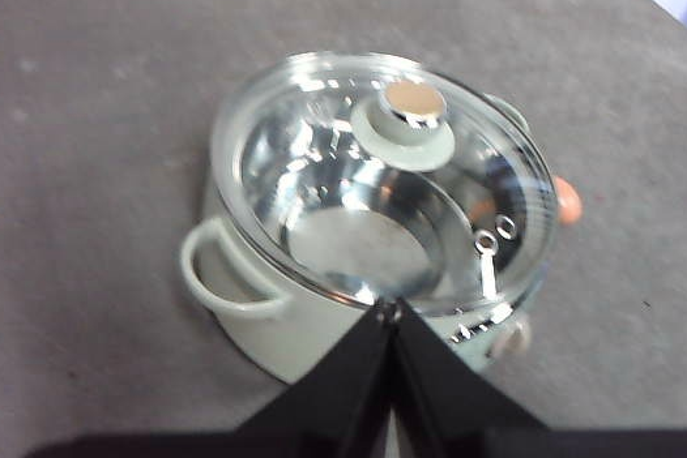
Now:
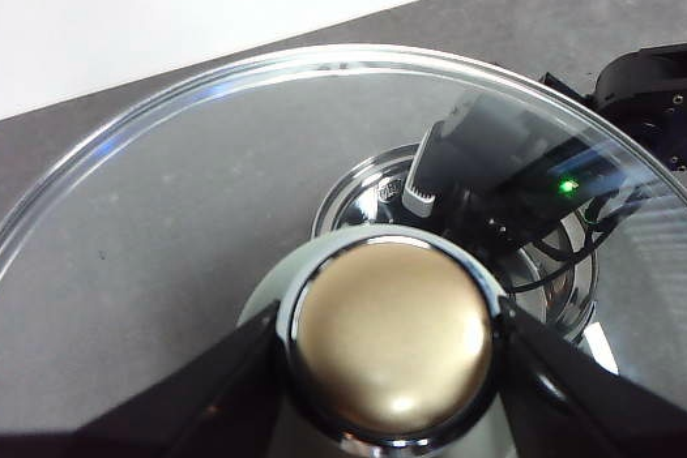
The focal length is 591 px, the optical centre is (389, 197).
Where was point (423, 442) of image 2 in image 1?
moved
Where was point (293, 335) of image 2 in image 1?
moved
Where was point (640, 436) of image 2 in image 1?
on the gripper
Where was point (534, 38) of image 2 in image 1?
[479, 14]
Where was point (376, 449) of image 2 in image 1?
moved
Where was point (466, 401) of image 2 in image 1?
moved
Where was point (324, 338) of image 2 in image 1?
moved
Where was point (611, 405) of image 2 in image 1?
on the gripper
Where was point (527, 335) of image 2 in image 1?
on the gripper
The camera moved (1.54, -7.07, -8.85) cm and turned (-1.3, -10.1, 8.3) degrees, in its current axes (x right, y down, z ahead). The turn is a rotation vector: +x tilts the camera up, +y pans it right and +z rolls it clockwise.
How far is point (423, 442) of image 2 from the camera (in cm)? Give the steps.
Match in image 1: it moved, so can't triangulate
Depth ≈ 10.0 cm
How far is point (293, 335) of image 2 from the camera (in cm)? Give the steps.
Match in image 1: it moved, so can't triangulate
Depth ≈ 10.9 cm
